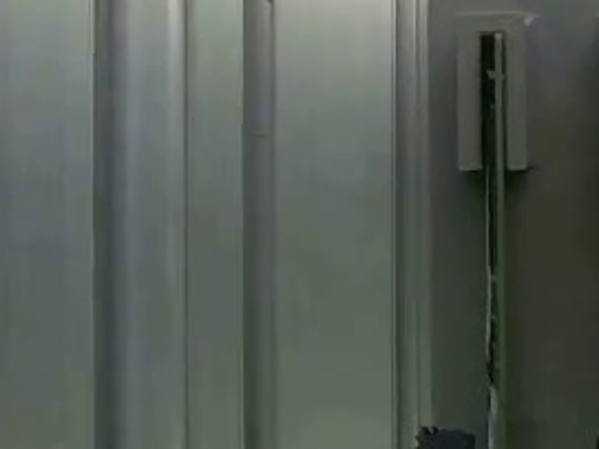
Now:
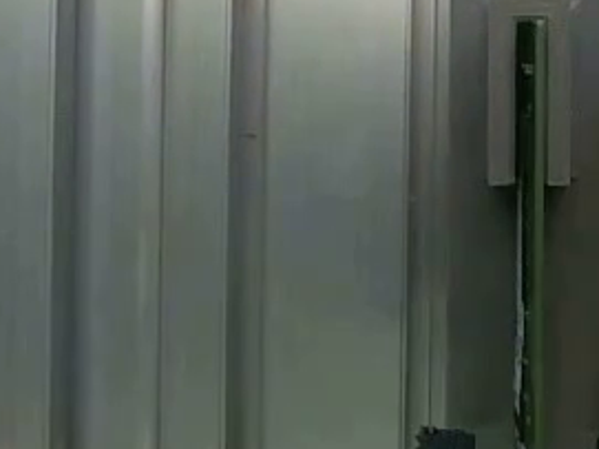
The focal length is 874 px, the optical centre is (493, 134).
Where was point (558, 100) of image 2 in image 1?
[515, 99]
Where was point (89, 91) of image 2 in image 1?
[123, 99]
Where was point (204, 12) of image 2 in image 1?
[219, 29]
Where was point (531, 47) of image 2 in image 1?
[492, 57]
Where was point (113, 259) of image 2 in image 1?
[146, 241]
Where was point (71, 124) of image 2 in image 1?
[108, 127]
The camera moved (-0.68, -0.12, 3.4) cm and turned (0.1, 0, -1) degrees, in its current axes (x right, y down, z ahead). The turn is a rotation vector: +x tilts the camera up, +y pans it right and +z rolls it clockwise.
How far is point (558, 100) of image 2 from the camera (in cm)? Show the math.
In image 1: (515, 99)
Lens distortion: small
With the camera's turn undone = (515, 99) rotated by (-0.1, 0, 1) degrees = (516, 101)
Disparity in x = 516 − 558 = -42 px
Pixels from centre = 516 − 493 = 23 px
Depth = (focal length × move right − pixels from centre × move ahead) / disparity = (874 × (-0.68) − 23 × 3.4) / (-42) = (-594.32 − 78.2) / (-42) = -672.52 / (-42) = 16.0 cm
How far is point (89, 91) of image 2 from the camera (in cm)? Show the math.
In image 1: (123, 99)
Lens distortion: small
With the camera's turn undone = (123, 99) rotated by (-0.1, 0, 1) degrees = (124, 94)
Disparity in x = 124 − 89 = 35 px
Pixels from centre = 124 − 493 = -369 px
Depth = (focal length × move right − pixels from centre × move ahead) / disparity = (874 × (-0.68) − (-369) × 3.4) / 35 = (-594.32 − (-1254.6)) / 35 = 660.28 / 35 = 18.9 cm
